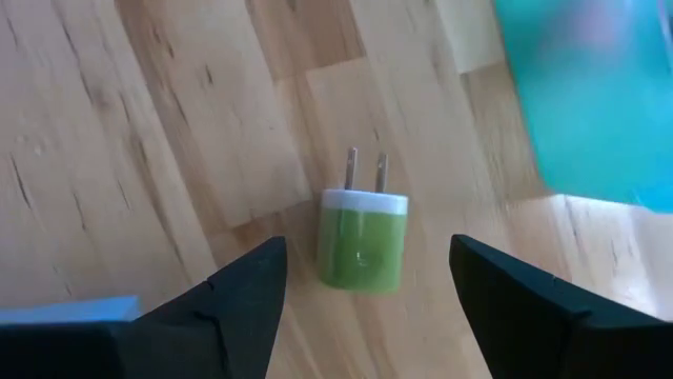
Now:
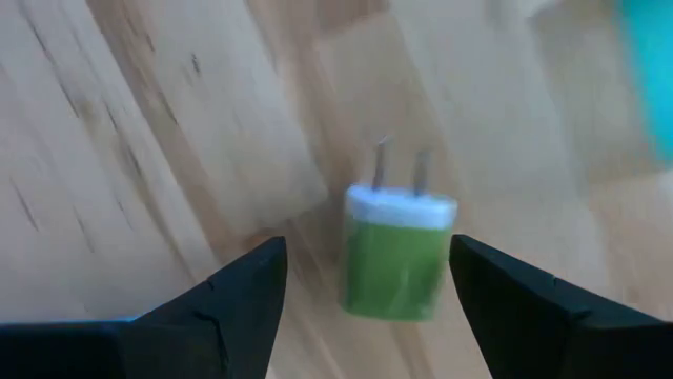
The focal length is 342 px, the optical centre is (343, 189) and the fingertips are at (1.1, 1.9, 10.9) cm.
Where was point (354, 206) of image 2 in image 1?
[332, 200]
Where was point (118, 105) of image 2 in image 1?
[133, 98]
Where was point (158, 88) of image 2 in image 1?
[172, 89]
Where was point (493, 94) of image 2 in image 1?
[435, 124]
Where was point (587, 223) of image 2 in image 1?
[498, 224]
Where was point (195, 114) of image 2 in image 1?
[203, 114]
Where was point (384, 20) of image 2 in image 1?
[362, 62]
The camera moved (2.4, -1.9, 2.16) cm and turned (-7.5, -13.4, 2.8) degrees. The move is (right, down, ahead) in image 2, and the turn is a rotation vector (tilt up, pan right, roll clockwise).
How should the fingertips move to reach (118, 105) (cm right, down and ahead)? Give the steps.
Same point in image 1: (133, 98)
Lens distortion: small
Corrected for the turn = (133, 98) rotated by (7.5, 13.4, -2.8) degrees = (220, 69)
Parallax in x = 220 − 118 = 102 px
Pixels from centre = 220 − 343 = -123 px
Depth = (focal length × move right − pixels from centre × move ahead) ÷ parallax = (342 × 2.4 − (-123) × 2.16) ÷ 102 = (820.8 − (-265.68)) ÷ 102 = 1086.48 ÷ 102 = 10.7 cm
Right of the camera ≈ -7.2 cm
Down from the camera ≈ -2.6 cm
From the fingertips = (right, down, depth) − fingertips = (-7.2, -2.6, 10.7) − (1.1, 1.9, 10.9) = (-8.3, -4.5, -0.2) cm
Would closing now pinch that exact spot? no
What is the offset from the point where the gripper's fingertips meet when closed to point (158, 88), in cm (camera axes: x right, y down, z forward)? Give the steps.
Same point in image 1: (172, 89)
Lens distortion: small
Corrected for the turn = (172, 89) rotated by (7.5, 13.4, -2.8) degrees = (253, 56)
Parallax in x = 253 − 158 = 95 px
Pixels from centre = 253 − 343 = -90 px
Depth = (focal length × move right − pixels from centre × move ahead) ÷ parallax = (342 × 2.4 − (-90) × 2.16) ÷ 95 = (820.8 − (-194.4)) ÷ 95 = 1015.2 ÷ 95 = 10.7 cm
Right of the camera = (x − centre x) × depth ÷ focal length = (158 − 343) × 10.7 ÷ 342 = -5.8 cm
Down from the camera = (y − centre y) × depth ÷ focal length = (88 − 189) × 10.7 ÷ 342 = -3.2 cm
From the fingertips = (right, down, depth) − fingertips = (-5.8, -3.2, 10.7) − (1.1, 1.9, 10.9) = (-6.9, -5.1, -0.2) cm
Would closing now pinch that exact spot? no
